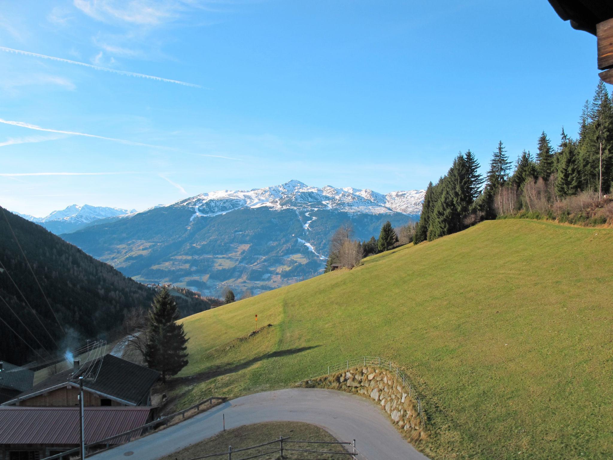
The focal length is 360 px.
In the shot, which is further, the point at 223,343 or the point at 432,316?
the point at 223,343

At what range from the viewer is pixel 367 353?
1215 inches

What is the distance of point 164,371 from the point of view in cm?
4019

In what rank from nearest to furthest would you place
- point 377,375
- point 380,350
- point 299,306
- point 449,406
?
point 449,406 → point 377,375 → point 380,350 → point 299,306

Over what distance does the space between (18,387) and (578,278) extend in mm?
61983

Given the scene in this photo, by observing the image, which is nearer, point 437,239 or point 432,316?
point 432,316

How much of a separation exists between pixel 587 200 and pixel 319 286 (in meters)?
40.1

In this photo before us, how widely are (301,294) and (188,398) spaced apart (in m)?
32.7

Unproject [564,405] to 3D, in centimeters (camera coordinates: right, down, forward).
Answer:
(1208, 823, 1706)

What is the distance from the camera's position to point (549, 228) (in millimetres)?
47344

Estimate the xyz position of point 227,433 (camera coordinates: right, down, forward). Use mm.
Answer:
(-4874, 12540, 22406)

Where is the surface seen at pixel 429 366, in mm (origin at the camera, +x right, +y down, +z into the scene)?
(8299, 9251, 24641)

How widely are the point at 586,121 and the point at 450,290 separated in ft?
206

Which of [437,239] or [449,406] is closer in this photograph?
[449,406]

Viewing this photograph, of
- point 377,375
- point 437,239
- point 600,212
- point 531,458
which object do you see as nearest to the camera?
point 531,458

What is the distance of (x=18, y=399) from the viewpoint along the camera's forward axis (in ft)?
96.9

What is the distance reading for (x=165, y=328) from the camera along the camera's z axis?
4112 cm

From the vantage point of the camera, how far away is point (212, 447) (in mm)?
20609

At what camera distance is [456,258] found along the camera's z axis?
168 ft

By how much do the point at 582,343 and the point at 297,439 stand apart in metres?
17.7

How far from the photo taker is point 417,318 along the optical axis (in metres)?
35.3

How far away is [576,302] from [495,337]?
7271 millimetres

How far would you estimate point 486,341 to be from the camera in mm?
25906
